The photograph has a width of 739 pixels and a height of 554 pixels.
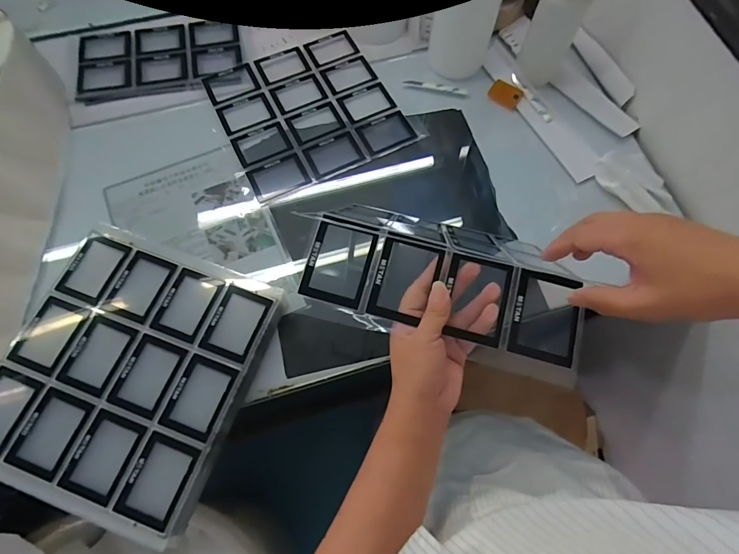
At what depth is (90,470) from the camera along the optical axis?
1.484 ft

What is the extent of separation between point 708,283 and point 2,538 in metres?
0.907

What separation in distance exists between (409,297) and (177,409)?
29.9 cm

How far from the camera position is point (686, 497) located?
773mm

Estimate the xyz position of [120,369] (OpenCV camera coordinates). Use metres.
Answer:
(-0.293, 0.108, 0.485)

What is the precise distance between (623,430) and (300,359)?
78.0 cm

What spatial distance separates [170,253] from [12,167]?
25.3 cm

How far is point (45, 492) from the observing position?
0.437 meters

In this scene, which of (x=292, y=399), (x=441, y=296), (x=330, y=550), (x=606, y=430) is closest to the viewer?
(x=330, y=550)

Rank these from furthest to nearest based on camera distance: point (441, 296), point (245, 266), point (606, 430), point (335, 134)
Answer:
point (606, 430) > point (335, 134) > point (245, 266) > point (441, 296)

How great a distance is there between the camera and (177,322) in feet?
1.667

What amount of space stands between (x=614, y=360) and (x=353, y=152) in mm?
702

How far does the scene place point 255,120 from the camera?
668 mm

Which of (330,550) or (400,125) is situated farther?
(400,125)

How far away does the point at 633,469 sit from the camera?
0.904m

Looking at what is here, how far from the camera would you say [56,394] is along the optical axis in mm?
467

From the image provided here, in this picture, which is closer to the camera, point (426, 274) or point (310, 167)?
point (426, 274)

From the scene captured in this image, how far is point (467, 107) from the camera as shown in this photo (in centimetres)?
68.9

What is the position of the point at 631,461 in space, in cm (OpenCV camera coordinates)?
(57.6, 40.6, 90.8)

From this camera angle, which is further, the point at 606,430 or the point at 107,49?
the point at 606,430

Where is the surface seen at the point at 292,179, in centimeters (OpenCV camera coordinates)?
(-11.8, -14.9, 63.2)

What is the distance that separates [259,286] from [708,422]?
75.8 cm

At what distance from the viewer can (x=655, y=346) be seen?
75.9 centimetres
